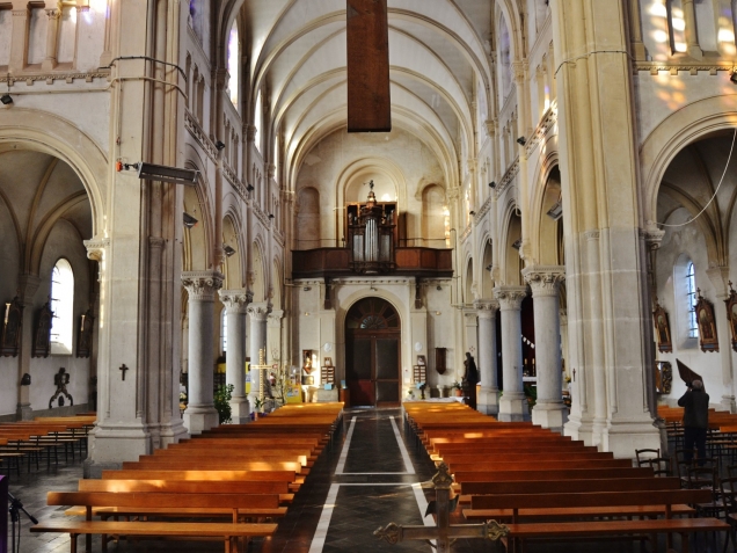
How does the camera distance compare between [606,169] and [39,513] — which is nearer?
[39,513]

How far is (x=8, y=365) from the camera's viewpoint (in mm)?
17712

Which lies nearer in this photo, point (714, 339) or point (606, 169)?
point (606, 169)

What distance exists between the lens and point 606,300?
1162 cm

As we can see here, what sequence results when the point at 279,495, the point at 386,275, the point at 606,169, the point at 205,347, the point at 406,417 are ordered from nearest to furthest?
the point at 279,495, the point at 606,169, the point at 205,347, the point at 406,417, the point at 386,275

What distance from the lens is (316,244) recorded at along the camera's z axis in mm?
34110

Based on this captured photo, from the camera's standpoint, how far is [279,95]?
2632cm

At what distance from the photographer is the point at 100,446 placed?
38.5ft

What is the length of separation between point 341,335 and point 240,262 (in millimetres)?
12237

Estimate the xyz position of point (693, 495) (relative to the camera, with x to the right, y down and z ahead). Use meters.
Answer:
(3.11, 2.10, 6.79)

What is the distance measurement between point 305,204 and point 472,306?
33.3ft

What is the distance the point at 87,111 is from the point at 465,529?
1116cm

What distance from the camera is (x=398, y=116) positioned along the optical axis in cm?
3241

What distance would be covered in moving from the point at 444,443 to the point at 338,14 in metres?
16.5

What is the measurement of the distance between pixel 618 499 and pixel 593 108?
7.32 m

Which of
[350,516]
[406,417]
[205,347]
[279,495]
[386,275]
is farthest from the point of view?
[386,275]

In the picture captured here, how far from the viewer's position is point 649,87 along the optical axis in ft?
40.8

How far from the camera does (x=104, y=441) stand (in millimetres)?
11750

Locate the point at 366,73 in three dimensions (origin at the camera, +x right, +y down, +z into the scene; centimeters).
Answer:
(-1, -144, 497)

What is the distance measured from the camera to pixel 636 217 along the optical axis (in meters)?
11.8

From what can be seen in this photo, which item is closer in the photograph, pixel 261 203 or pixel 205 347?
pixel 205 347

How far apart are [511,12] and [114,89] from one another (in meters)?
10.3

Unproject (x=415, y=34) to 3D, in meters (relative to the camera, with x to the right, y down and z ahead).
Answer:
(1.65, -8.53, 24.71)
